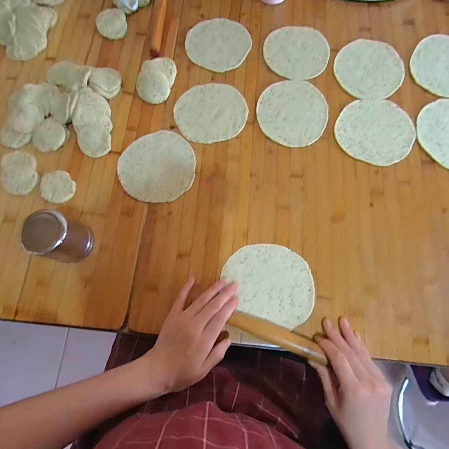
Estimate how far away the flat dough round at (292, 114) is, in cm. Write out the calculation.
Endpoints: (255, 114), (328, 114)
True size ≈ 13.2 cm
Size in pixels = 328 - 255 = 73 px
Focal length ≈ 270 px
Depth = focal length × true size / size in pixels = 270 × 13.2 / 73 = 48.8 cm
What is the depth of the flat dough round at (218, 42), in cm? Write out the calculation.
Endpoints: (184, 45), (252, 45)
True size ≈ 13.6 cm
Size in pixels = 252 - 184 = 68 px
Depth = focal length × true size / size in pixels = 270 × 13.6 / 68 = 54.0 cm
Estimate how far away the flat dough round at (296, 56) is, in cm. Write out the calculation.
Endpoints: (262, 52), (330, 52)
True size ≈ 13.2 cm
Size in pixels = 330 - 262 = 68 px
Depth = focal length × true size / size in pixels = 270 × 13.2 / 68 = 52.4 cm
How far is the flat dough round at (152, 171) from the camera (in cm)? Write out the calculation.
Endpoints: (117, 166), (195, 166)
True size ≈ 13.8 cm
Size in pixels = 195 - 117 = 78 px
Depth = focal length × true size / size in pixels = 270 × 13.8 / 78 = 47.8 cm
